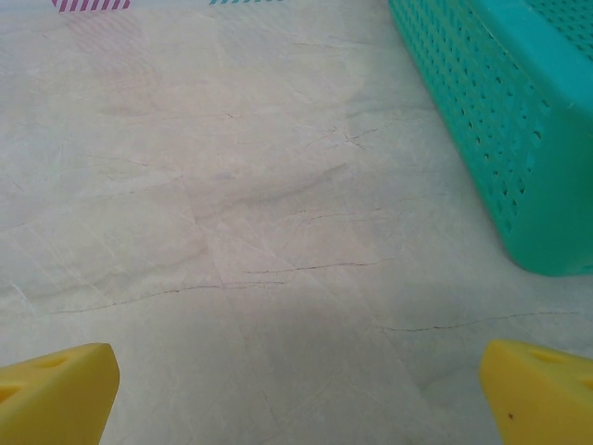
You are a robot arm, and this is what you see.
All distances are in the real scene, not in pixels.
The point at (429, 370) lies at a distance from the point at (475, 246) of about 69 mm.
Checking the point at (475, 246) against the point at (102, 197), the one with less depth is the point at (475, 246).
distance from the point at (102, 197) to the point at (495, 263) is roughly 220 mm
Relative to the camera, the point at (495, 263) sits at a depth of 173 mm.
